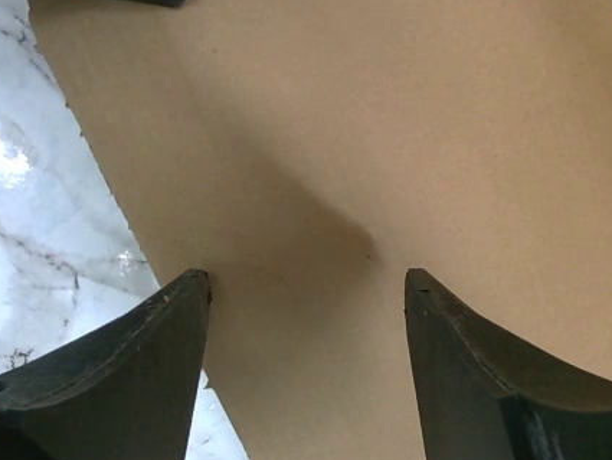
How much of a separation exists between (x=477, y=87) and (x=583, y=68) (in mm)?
37

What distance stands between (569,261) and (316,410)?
0.09 m

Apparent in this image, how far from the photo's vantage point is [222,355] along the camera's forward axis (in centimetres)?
16.4

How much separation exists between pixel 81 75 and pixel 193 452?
14.6 cm

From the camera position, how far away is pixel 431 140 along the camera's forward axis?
0.16m

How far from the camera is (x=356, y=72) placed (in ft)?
0.50

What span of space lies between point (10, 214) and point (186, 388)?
0.323 feet

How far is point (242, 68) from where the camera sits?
0.15 metres

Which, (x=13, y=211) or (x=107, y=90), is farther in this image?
(x=13, y=211)

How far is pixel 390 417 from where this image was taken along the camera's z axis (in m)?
0.18

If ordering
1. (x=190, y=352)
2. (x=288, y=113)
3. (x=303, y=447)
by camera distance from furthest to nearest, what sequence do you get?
(x=303, y=447) → (x=288, y=113) → (x=190, y=352)

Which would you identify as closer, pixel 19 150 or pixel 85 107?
pixel 85 107

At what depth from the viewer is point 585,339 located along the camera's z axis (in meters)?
0.19

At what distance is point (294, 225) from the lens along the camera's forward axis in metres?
0.16

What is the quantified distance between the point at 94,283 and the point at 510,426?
16.3 cm

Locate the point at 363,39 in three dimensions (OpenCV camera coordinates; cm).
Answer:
(1.6, -5.1, 15.0)

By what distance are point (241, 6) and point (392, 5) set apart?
0.04m

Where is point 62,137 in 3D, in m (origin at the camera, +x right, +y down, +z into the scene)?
(-0.077, -0.029, 0.181)

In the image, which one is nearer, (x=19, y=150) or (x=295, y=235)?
(x=295, y=235)

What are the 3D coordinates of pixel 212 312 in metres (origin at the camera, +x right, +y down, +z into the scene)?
(-0.026, 0.023, 0.161)

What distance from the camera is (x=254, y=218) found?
15.6 centimetres

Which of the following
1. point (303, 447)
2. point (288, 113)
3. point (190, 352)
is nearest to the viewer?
point (190, 352)

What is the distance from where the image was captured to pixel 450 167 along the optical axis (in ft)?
0.54
